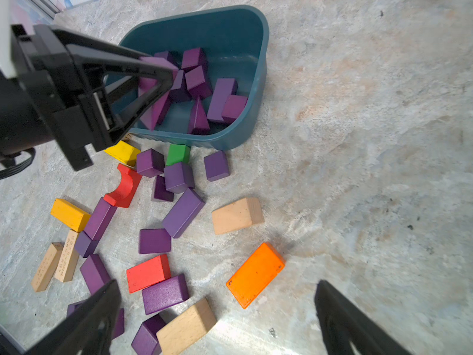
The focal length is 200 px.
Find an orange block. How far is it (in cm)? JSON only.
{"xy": [254, 275], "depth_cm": 21.4}
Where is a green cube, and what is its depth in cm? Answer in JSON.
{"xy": [178, 154], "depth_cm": 29.6}
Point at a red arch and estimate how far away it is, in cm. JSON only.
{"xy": [124, 186], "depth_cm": 32.7}
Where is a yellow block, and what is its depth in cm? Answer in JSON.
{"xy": [122, 152], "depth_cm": 33.7}
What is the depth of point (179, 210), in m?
0.275
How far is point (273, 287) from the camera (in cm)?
22.9
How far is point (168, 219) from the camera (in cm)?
28.0
